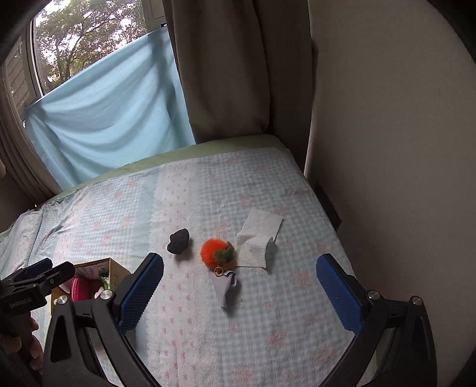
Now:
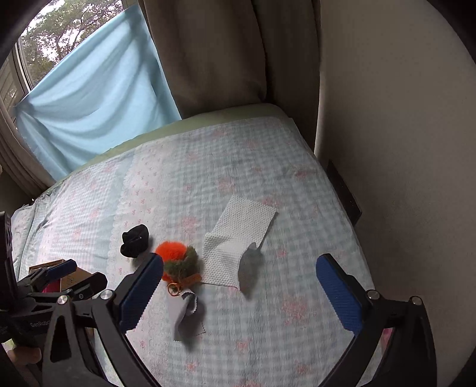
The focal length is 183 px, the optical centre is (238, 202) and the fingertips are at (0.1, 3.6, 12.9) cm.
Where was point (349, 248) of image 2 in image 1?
[332, 240]
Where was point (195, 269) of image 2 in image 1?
[232, 257]
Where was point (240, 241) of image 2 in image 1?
[261, 237]
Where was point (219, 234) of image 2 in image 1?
[246, 233]
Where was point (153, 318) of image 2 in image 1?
[198, 297]
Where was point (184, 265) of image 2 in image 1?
[226, 254]
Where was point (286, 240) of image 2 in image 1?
[291, 236]
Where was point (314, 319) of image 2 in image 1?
[314, 284]
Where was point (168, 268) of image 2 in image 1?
[217, 255]
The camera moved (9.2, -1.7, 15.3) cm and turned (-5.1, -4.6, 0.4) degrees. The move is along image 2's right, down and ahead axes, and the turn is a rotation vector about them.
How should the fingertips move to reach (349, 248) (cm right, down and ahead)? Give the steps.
In image 1: (332, 240)
Lens distortion: too large to triangulate
Depth ~ 24.8 cm
Right of the camera ~ 17.9 cm
Down from the camera ~ 7.4 cm
Offset = (right, down, depth) - fingertips = (17.9, 7.4, 24.8) - (0.1, 3.6, 12.9) = (17.8, 3.8, 11.9) cm
Would the fingertips close on that exact spot? no
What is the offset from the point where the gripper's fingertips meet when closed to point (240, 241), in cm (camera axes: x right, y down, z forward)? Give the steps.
In image 1: (261, 237)
Lens distortion: small
With the camera's turn undone = (261, 237) rotated by (5.1, 4.6, -0.4) degrees = (276, 220)
Parallax in x = 276 - 240 = 36 px
Pixels from centre = 276 - 238 = 38 px
Depth = (focal length * move right - pixels from centre * move ahead) / parallax = (183 * 9.2 - 38 * 15.3) / 36 = (1683.6 - 581.4) / 36 = 1102.2 / 36 = 30.6 cm
Right of the camera = (x - centre x) * depth / focal length = (240 - 238) * 30.6 / 183 = 0.3 cm
Down from the camera = (y - centre y) * depth / focal length = (241 - 202) * 30.6 / 183 = 6.5 cm
Offset = (right, down, depth) - fingertips = (0.3, 6.5, 30.6) - (0.1, 3.6, 12.9) = (0.2, 2.9, 17.7) cm
Would the fingertips close on that exact spot? no
